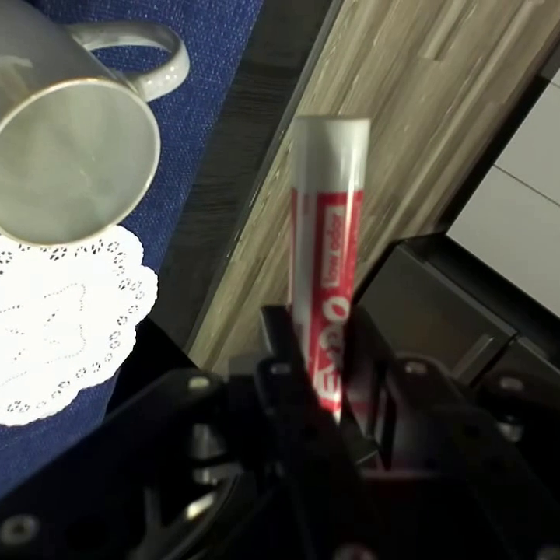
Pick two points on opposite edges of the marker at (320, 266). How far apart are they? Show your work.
Real span ≈ 1.7 cm
Edge pixels: (291, 264), (355, 270)
Span in the image = √((355 − 291)² + (270 − 264)²) = 64 px
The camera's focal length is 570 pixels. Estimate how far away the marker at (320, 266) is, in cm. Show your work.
Distance = focal length × real span / span in the image = 570 × 1.7 / 64 = 15.1 cm
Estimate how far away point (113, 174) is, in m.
0.296
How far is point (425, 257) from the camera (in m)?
3.239
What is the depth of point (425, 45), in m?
2.160
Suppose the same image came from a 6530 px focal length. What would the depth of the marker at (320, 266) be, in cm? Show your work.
Distance = focal length × real span / span in the image = 6530 × 1.7 / 64 = 173.5 cm
